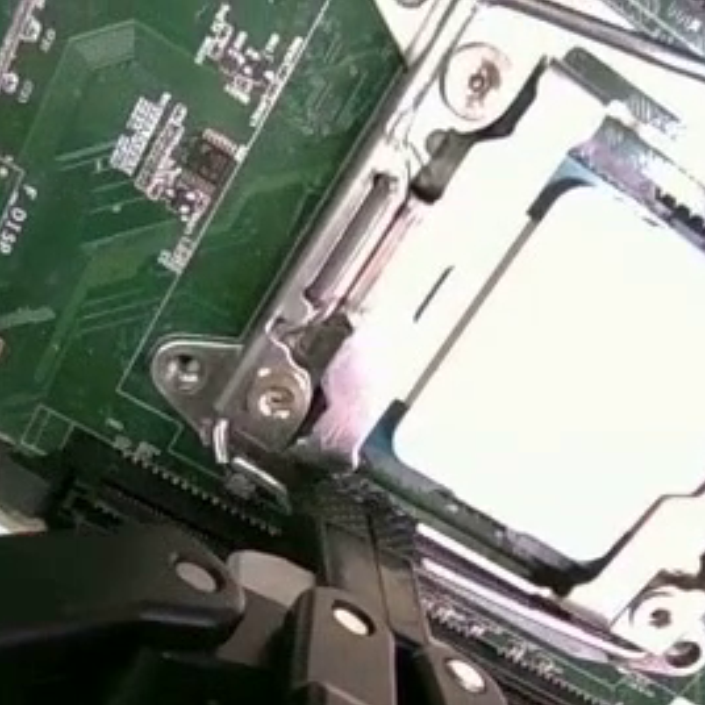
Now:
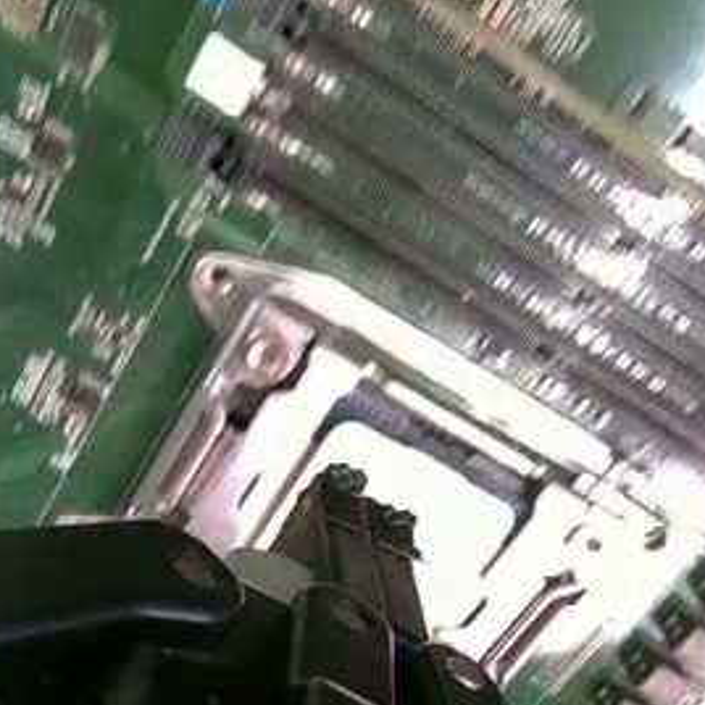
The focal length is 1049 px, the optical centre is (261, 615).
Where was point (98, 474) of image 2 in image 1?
[223, 276]
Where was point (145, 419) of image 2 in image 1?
[294, 191]
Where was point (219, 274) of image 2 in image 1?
out of view
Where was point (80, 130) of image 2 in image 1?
out of view
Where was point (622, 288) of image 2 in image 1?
out of view
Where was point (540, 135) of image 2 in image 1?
out of view
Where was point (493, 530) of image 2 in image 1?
out of view
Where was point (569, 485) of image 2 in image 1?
out of view
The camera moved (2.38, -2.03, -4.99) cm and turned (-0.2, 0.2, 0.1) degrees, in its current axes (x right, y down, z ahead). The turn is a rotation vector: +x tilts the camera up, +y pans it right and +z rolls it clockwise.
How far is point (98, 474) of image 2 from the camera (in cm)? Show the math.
In image 1: (223, 276)
Lens distortion: small
With the camera's turn undone = (223, 276) rotated by (0.2, -0.2, -0.1) degrees = (219, 272)
Parallax in y = 272 − 474 = -202 px
Pixels from centre = 272 − 615 = -343 px
Depth = (focal length × move down − pixels from centre × move ahead) ÷ parallax = (1049 × (-2.03) − (-343) × (-4.99)) ÷ (-202) = (-2129.47 − 1711.57) ÷ (-202) = -3841.04 ÷ (-202) = 19.0 cm
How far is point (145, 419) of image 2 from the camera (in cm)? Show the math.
In image 1: (294, 191)
Lens distortion: small
With the camera's turn undone = (294, 191) rotated by (0.2, -0.2, -0.1) degrees = (290, 187)
Parallax in y = 187 − 419 = -232 px
Pixels from centre = 187 − 615 = -428 px
Depth = (focal length × move down − pixels from centre × move ahead) ÷ parallax = (1049 × (-2.03) − (-428) × (-4.99)) ÷ (-232) = (-2129.47 − 2135.72) ÷ (-232) = -4265.19 ÷ (-232) = 18.4 cm
